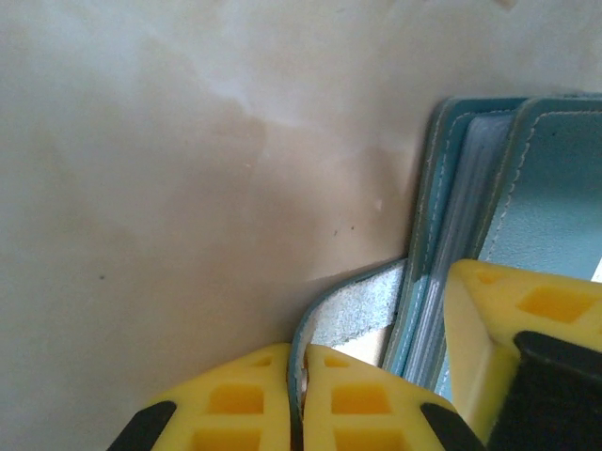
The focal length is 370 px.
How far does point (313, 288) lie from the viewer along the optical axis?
0.287ft

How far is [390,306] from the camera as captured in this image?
104 millimetres

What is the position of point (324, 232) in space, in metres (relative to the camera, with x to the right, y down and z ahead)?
(0.006, 0.001, 0.082)

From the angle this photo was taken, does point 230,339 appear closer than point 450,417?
No

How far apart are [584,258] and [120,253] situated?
0.129 meters

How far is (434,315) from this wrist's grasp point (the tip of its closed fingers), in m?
0.040

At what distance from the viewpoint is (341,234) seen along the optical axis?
0.085 meters

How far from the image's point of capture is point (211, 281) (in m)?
0.072

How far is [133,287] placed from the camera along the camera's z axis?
2.52 inches

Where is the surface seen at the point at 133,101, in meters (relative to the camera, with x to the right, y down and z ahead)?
(-0.023, -0.018, 0.052)

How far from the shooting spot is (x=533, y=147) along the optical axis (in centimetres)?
8.1

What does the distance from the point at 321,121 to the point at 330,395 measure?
5.1 centimetres

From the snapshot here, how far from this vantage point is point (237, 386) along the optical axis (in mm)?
71

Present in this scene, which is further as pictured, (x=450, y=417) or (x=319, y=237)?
(x=319, y=237)

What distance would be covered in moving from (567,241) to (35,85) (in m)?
0.127

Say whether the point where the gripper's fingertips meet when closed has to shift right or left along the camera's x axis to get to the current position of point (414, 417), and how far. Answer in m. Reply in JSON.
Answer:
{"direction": "right", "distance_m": 0.018}

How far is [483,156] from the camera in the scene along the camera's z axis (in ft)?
0.271

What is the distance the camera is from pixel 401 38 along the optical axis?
70mm

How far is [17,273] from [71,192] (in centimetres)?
1.5

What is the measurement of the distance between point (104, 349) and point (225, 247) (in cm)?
2.8

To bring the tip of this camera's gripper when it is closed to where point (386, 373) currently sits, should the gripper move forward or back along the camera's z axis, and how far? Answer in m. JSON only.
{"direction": "back", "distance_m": 0.020}

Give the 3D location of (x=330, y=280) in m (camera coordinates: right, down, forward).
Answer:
(0.009, 0.012, 0.089)

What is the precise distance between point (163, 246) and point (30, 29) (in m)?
0.035

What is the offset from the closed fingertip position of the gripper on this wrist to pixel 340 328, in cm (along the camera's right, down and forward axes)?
(1.1, -0.8, 0.3)
